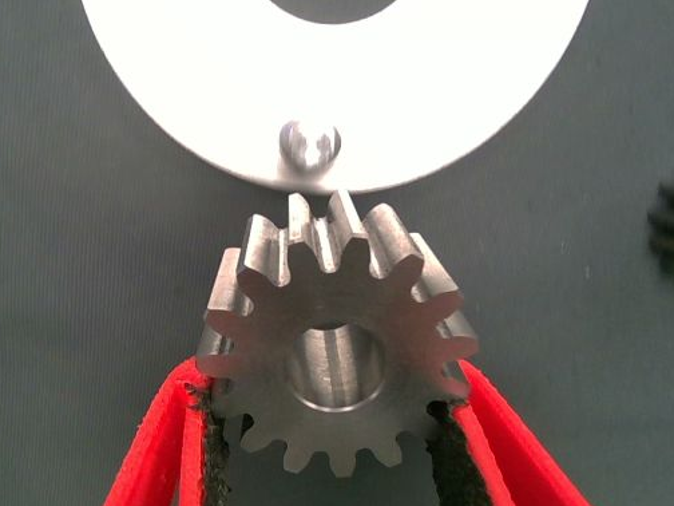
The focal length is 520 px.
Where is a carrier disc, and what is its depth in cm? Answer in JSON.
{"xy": [178, 85], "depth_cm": 13.4}
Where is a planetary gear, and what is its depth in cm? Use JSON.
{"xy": [337, 339], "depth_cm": 9.3}
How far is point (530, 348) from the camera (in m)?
0.162
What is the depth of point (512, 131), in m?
0.144
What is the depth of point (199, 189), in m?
0.149
